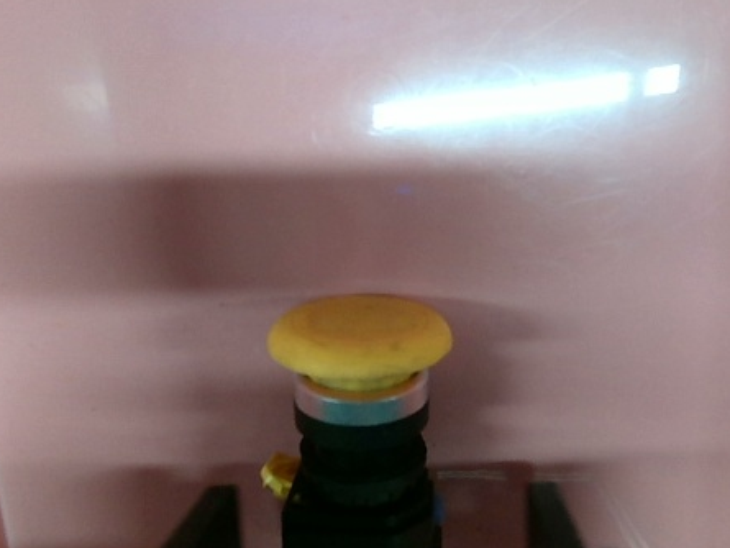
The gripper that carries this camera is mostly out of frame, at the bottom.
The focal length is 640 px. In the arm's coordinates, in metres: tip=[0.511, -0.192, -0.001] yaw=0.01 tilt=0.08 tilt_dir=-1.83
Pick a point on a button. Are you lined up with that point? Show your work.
Button: at (361, 461)
Spot straight below the gripper: (385, 532)
Error right in the picture ≈ -0.004 m
Error up in the picture ≈ 0.028 m
Picture right, in the arm's axes = (cos(yaw), sin(yaw)) = (cos(0.01), sin(0.01)) = (1.000, 0.010)
Picture up, in the arm's axes = (-sin(yaw), cos(yaw)) = (-0.010, 1.000)
Move = error right × picture right + error up × picture up = -0.004 × (1.000, 0.010) + 0.028 × (-0.010, 1.000) = (-0.004, 0.028) m
Target = tip + move = (0.511, -0.192) + (-0.004, 0.028) = (0.507, -0.164) m
Distance to move = √((-0.004)² + 0.028²) = 0.028 m
Lined up (within 0.02 m)? 0.028 ≥ 0.02, so no
